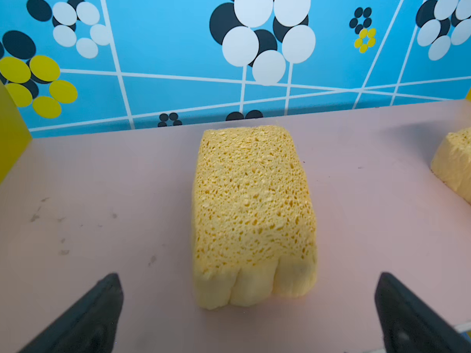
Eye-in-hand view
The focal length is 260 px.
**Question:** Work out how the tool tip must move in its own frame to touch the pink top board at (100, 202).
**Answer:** 10.5 cm left / 3.7 cm down / 8.9 cm forward

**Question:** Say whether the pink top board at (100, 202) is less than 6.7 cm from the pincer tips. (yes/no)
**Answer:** No

